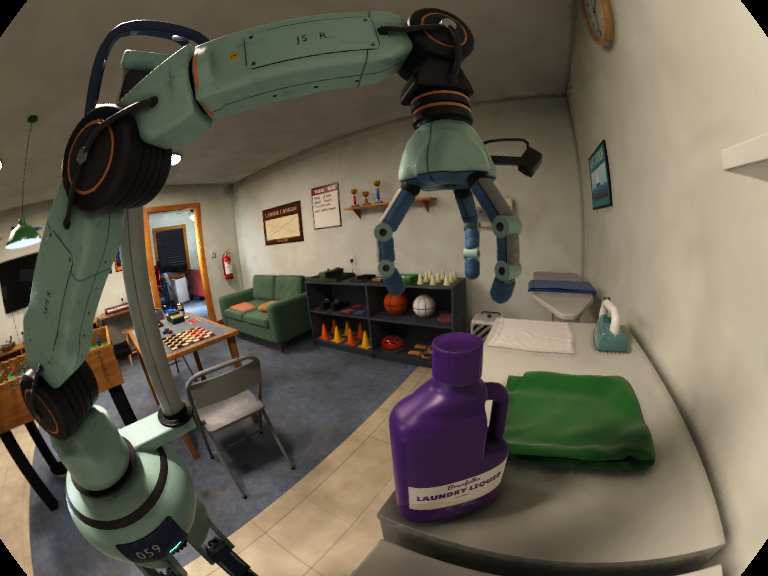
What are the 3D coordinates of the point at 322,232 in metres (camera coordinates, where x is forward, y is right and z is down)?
(3.315, -0.761, -0.687)

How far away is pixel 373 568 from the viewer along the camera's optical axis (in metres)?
0.236

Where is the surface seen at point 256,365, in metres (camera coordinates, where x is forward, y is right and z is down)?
(1.181, -0.605, 0.368)

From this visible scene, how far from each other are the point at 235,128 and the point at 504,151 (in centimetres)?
249.7

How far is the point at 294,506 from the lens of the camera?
1048 millimetres

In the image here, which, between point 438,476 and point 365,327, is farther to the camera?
point 365,327

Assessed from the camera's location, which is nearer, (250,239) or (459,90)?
(459,90)

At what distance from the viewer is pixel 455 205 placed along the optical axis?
241.5cm

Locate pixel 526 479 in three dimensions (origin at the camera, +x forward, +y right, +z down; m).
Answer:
(0.347, 0.243, 0.326)

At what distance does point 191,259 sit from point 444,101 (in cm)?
890.1

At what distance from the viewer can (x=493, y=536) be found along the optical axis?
0.843ft

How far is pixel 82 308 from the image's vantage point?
18.0cm

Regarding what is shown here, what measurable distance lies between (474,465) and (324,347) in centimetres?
299.0

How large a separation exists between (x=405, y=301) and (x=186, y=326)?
6.398 feet

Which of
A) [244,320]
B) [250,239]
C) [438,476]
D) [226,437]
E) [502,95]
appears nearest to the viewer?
[438,476]

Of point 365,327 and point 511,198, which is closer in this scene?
point 511,198

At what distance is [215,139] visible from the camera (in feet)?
7.158

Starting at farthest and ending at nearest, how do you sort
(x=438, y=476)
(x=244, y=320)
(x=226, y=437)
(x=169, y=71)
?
(x=244, y=320), (x=226, y=437), (x=438, y=476), (x=169, y=71)

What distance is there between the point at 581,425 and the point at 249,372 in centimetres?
127.0

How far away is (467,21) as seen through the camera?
94.6cm

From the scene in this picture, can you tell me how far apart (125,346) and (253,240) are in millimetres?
3044

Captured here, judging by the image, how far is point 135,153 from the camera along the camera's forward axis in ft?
0.486

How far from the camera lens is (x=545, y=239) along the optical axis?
2061 millimetres
